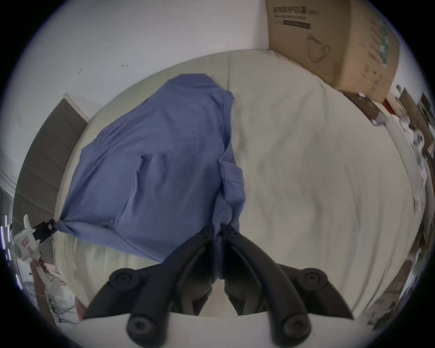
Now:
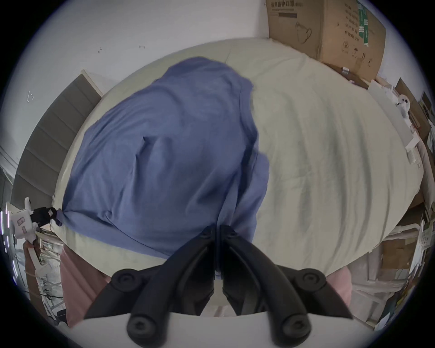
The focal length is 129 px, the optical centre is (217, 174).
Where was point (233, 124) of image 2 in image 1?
hidden
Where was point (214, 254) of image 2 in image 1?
on the gripper
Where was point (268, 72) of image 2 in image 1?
[287, 133]
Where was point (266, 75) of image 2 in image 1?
[285, 143]
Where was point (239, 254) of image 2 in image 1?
on the gripper
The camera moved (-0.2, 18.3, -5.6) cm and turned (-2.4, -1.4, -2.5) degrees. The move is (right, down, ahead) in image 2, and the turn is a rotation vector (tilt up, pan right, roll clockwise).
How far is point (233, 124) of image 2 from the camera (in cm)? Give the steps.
In image 1: hidden, so can't triangulate
Depth: about 17.8 cm
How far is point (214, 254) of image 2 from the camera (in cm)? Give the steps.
In image 1: it moves with the camera, so can't triangulate
Depth: about 8.3 cm
